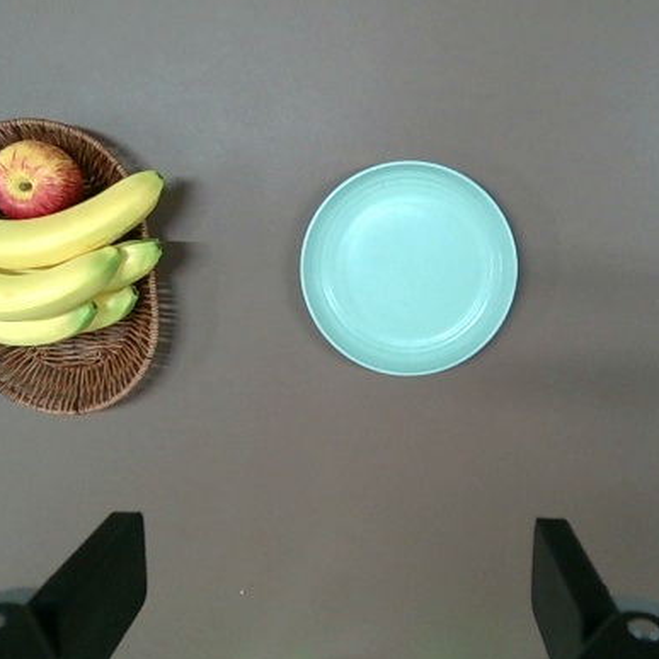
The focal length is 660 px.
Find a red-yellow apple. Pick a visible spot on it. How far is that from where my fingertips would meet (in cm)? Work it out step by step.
Where the fingertips would meet: pixel (340, 556), depth ≈ 16.4 cm
Red-yellow apple: pixel (33, 177), depth ≈ 56.0 cm
Forward = object depth - fingertip depth = 56.0 - 16.4 = 39.6 cm
Right of the fingertips ≈ -28.7 cm
Down from the fingertips ≈ -17.2 cm
Total distance = √(forward² + right² + down²) = √(39.6² + (-28.7)² + (-17.2)²) = 51.8 cm
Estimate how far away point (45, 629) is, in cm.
11.1
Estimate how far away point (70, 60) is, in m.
0.608
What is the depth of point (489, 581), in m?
0.690
